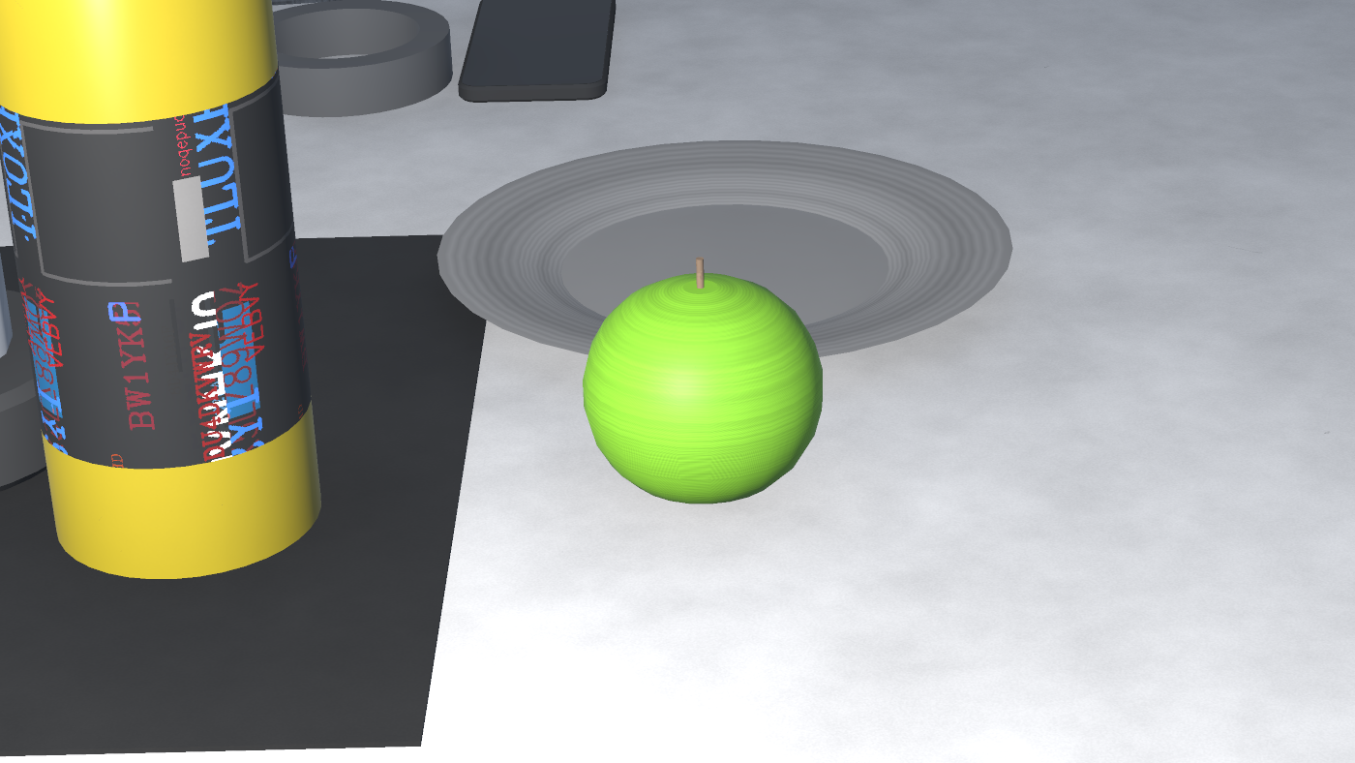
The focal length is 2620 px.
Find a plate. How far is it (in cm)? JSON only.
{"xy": [747, 221], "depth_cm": 108.5}
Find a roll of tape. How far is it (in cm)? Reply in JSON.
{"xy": [365, 76], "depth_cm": 122.3}
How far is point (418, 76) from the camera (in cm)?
124.0
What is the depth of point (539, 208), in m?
1.085
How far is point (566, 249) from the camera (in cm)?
106.2
